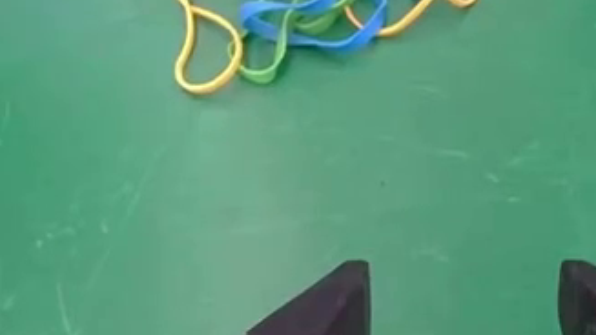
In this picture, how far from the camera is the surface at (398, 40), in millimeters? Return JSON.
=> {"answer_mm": 258}
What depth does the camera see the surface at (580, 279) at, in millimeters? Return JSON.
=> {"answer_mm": 88}
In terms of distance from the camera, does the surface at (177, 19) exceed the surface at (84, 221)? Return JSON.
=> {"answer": true}
